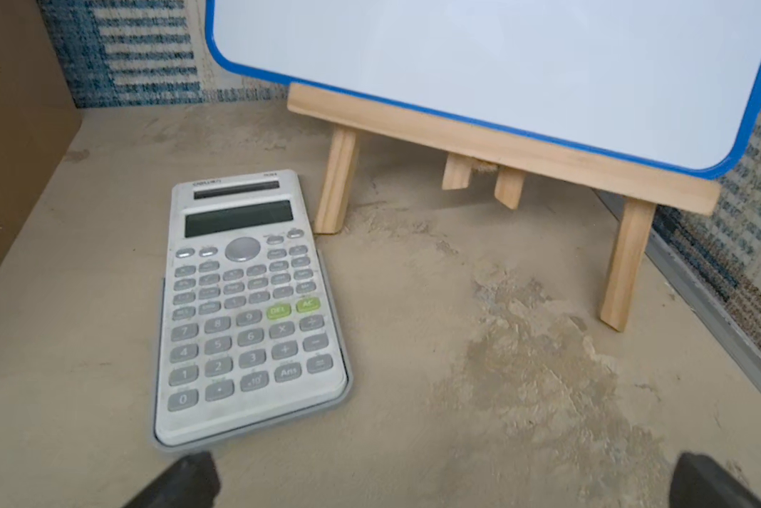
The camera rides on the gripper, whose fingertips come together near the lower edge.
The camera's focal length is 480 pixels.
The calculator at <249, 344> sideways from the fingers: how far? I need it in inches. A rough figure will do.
4 inches left
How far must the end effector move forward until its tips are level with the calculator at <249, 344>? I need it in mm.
113 millimeters
